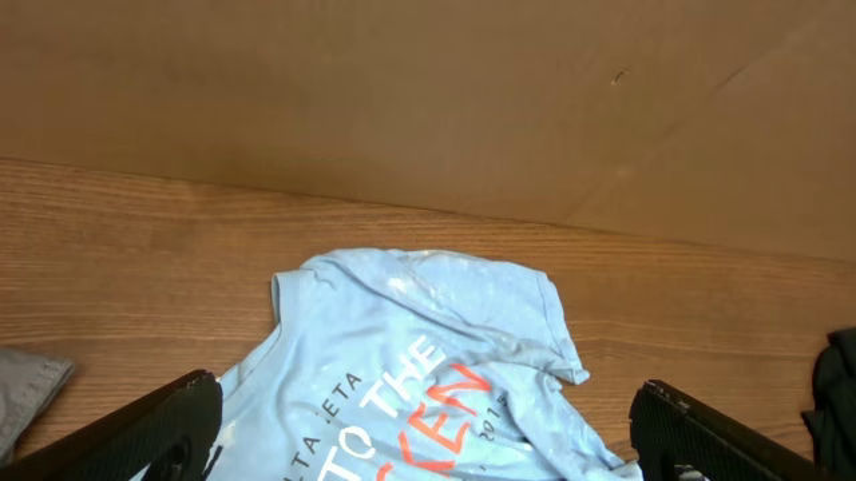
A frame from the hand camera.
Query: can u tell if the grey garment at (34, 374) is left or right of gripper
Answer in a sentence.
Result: I'm going with left.
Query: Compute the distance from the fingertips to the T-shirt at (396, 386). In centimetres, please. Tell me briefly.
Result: Close to 32.9 cm.
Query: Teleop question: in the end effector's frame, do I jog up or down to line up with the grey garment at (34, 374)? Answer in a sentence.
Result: It's down in the gripper's frame.
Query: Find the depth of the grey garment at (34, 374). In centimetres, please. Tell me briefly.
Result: 27.9 cm from the camera.
